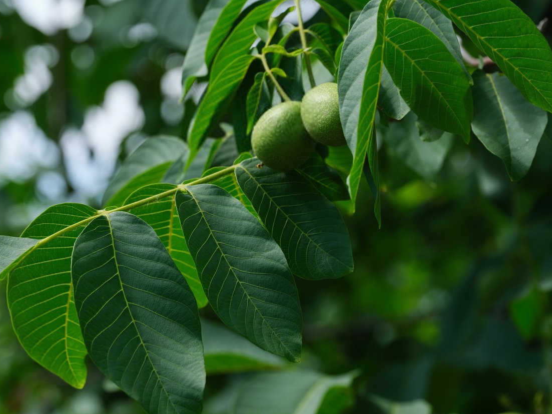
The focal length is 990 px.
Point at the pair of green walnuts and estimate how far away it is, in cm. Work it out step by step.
Position in the image: (299, 128)
Edge pixels: (256, 156), (338, 101)
Apparent span = √((338 - 256)² + (156 - 101)²) = 99 px
Physical span ≈ 6.2 cm
Depth = focal length · physical span / apparent span = 990 · 6.2 / 99 = 62.0 cm
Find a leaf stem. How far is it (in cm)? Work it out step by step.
Position in the image: (133, 206)
Edge pixels: (16, 260), (236, 166)
Apparent span = √((236 - 16)² + (260 - 166)²) = 239 px
Physical span ≈ 16.1 cm
Depth = focal length · physical span / apparent span = 990 · 16.1 / 239 = 66.7 cm
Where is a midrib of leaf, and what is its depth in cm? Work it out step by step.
Position in the image: (232, 271)
Edge pixels: (186, 189), (286, 351)
Apparent span = √((286 - 186)² + (351 - 189)²) = 190 px
Physical span ≈ 11.8 cm
Depth = focal length · physical span / apparent span = 990 · 11.8 / 190 = 61.5 cm
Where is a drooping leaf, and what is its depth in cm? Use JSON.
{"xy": [363, 92], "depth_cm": 55.7}
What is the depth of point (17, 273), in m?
0.626
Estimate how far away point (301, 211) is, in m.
0.654
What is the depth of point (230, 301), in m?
0.616
